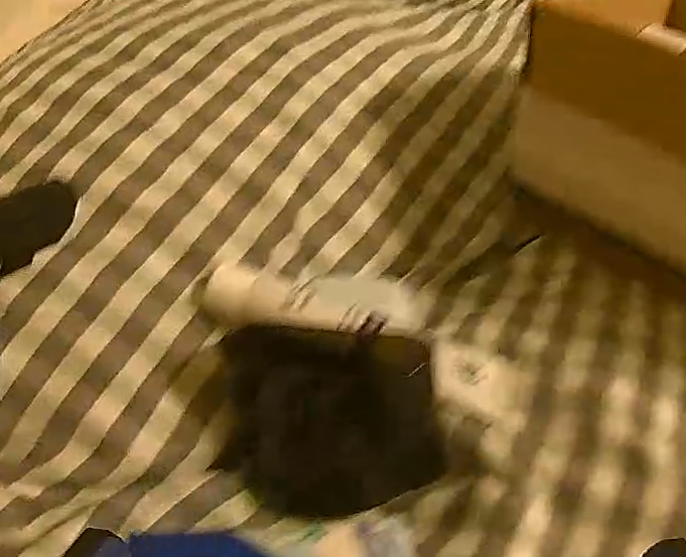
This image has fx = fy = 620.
Prompt: Camera distance of pixel (x=673, y=276), in m? No need to be exact. Return JSON.
Response: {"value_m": 0.25}

Prompt: What's the camera depth reading for pixel (x=675, y=246), in m? No need to be exact. Return JSON.
Response: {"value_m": 0.24}

Prompt: What distance is pixel (x=597, y=374) from the camera at, in m? No need to be exact. Return JSON.
Response: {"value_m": 0.21}

Prompt: How far away from the viewer does pixel (x=210, y=417) sit, in m? No need to be exact. Return JSON.
Response: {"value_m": 0.22}

Prompt: In this picture, how far from the camera is pixel (x=35, y=462), in m? No need to be exact. Return JSON.
Response: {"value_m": 0.18}

Prompt: Range to pixel (x=191, y=164), in m? No need to be exact. Return JSON.
Response: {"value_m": 0.25}

Prompt: i need the depth for pixel (x=581, y=117)
[m] No need to be exact. Return JSON.
Response: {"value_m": 0.25}

Prompt: Pixel (x=191, y=164) from pixel (x=673, y=276), distance, in m? No need to be exact. Return JSON.
Response: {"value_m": 0.21}

